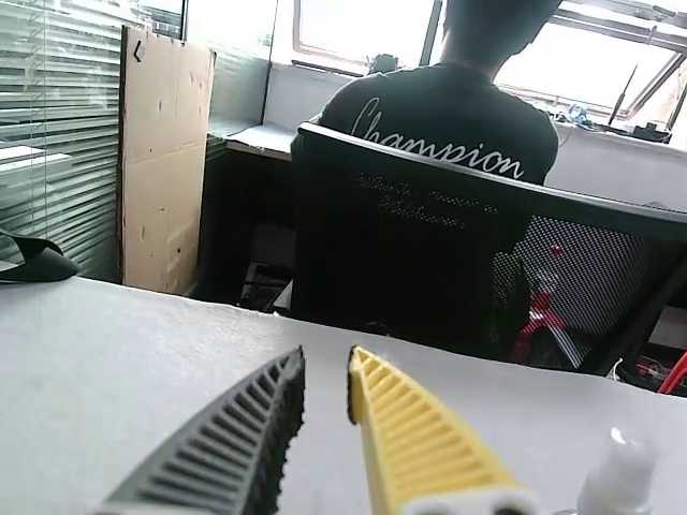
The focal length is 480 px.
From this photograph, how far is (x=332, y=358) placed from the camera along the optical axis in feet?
1.494

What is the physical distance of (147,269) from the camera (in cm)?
122.1

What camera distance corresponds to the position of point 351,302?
61.9 cm

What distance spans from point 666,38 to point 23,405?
9.478 ft

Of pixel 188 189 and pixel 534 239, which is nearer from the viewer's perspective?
pixel 534 239

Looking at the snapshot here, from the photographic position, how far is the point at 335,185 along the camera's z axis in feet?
1.740

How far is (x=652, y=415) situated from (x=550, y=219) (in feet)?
0.688

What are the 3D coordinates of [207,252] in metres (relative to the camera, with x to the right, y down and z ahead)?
(-0.490, -0.020, 1.723)

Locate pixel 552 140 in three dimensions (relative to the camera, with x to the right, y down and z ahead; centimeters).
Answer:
(37.8, -21.6, 88.8)

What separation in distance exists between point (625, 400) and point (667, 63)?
2611 mm

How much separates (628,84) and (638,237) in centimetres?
244.1

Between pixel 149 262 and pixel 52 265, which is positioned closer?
pixel 52 265

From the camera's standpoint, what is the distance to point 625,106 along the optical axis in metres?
2.523

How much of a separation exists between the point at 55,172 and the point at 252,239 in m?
1.260

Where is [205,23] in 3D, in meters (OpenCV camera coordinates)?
(-0.394, -0.663, 1.371)

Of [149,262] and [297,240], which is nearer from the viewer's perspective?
[297,240]

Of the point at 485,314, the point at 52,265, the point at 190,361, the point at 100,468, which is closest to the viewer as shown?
the point at 100,468

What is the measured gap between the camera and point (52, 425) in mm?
322

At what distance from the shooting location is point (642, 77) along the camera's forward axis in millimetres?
2464

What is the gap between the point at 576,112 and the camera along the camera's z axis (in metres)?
2.499

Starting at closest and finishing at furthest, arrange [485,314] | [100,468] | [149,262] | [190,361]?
[100,468] < [190,361] < [485,314] < [149,262]

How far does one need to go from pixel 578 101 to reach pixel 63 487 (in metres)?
2.821

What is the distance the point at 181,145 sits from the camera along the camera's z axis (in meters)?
1.296
